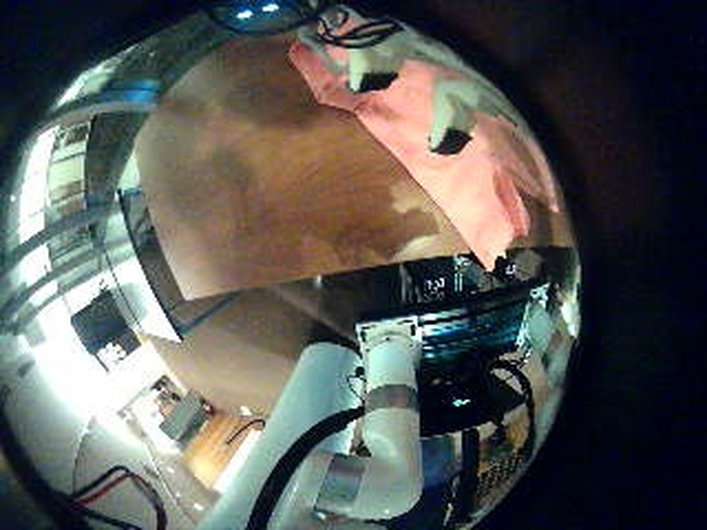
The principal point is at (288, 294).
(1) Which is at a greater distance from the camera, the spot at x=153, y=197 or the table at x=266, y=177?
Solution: spot at x=153, y=197
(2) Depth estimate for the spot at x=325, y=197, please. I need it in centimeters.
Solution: 20.3
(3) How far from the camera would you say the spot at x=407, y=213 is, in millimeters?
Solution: 170
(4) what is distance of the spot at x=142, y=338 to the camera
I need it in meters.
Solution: 4.482
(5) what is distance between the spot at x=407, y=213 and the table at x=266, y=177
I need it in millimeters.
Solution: 207
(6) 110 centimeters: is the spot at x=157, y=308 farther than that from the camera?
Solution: no
